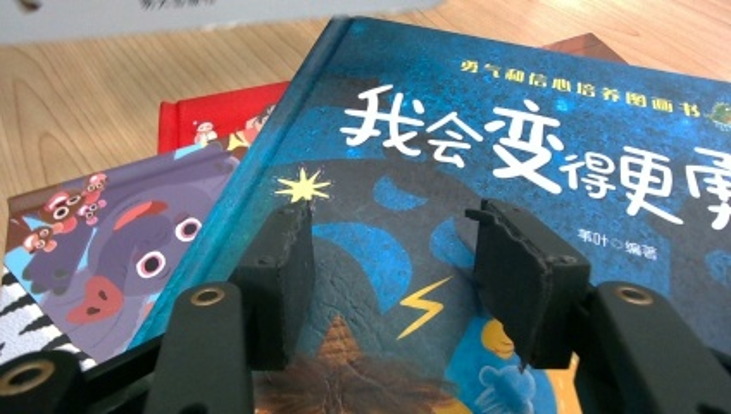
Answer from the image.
**Question:** Is the spot at pixel (702, 47) or the spot at pixel (249, 311) the nearer one?
**Answer:** the spot at pixel (249, 311)

**Question:** the depth at the spot at pixel (504, 370)? In metres, please.
**Answer:** 0.095 metres

**Question:** I want to know how far the spot at pixel (299, 130) is from the spot at pixel (249, 311). In metres, please.
**Answer:** 0.085 metres

**Question:** Which is farther away in this picture, the spot at pixel (35, 168) or the spot at pixel (345, 363)?
**Answer:** the spot at pixel (35, 168)

